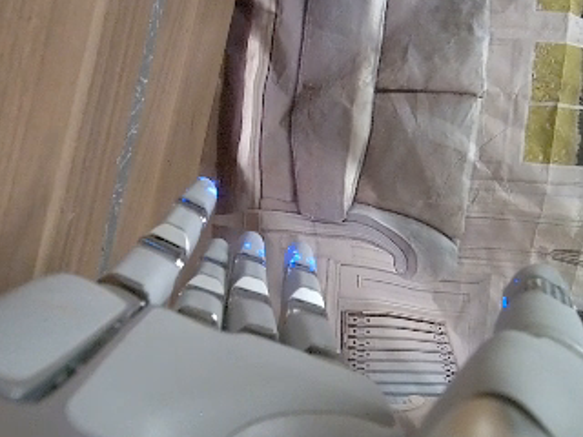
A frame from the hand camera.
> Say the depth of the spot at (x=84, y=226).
About 0.262 meters.
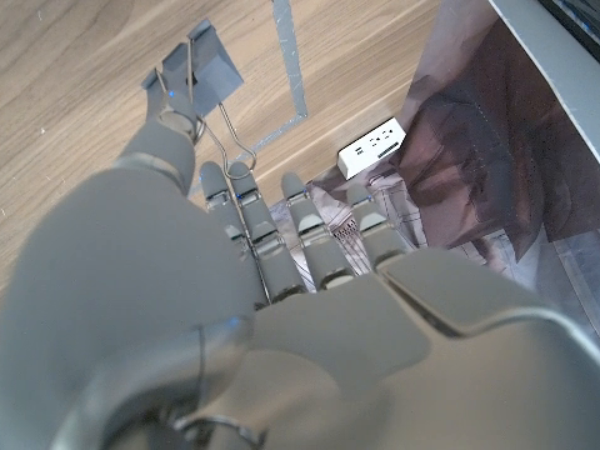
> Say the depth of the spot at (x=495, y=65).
About 0.642 meters.
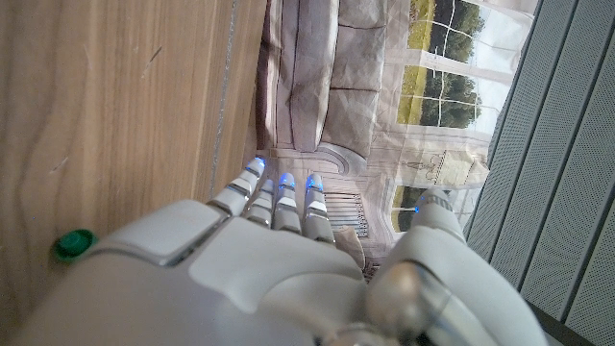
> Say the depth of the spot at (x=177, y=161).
About 0.260 meters.
